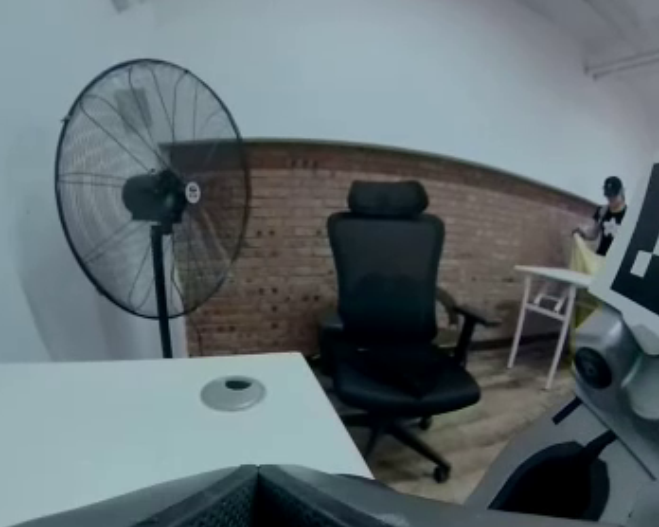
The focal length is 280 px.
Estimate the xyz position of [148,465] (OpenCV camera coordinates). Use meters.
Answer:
(-0.121, 0.139, 0.139)

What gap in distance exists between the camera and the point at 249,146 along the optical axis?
1.621 meters

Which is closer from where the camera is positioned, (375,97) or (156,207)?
(156,207)

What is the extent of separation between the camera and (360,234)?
1.300 metres

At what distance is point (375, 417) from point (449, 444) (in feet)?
1.523

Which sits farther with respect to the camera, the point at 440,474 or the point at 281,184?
the point at 281,184

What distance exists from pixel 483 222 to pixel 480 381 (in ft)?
3.809

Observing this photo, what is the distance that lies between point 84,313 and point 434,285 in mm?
1391

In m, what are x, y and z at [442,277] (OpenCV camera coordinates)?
(0.832, 0.087, 2.158)

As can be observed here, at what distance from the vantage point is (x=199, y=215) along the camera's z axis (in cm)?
94.2

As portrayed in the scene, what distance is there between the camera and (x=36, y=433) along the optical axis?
0.131 m

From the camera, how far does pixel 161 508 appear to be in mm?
49

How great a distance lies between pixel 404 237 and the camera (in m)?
1.310

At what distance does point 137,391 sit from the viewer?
8.87 inches

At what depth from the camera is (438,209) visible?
207.9 cm

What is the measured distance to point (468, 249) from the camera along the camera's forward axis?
2207 mm

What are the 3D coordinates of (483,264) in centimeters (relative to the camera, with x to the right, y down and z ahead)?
(122.0, -2.5, 227.7)

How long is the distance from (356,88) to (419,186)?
0.796 metres

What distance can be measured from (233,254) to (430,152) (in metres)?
1.481

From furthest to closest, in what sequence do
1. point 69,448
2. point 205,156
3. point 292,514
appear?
1. point 205,156
2. point 69,448
3. point 292,514

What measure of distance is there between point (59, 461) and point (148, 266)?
79.9cm

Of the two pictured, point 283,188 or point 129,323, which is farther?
point 283,188

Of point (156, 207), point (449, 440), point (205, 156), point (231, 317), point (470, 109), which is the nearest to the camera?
point (156, 207)
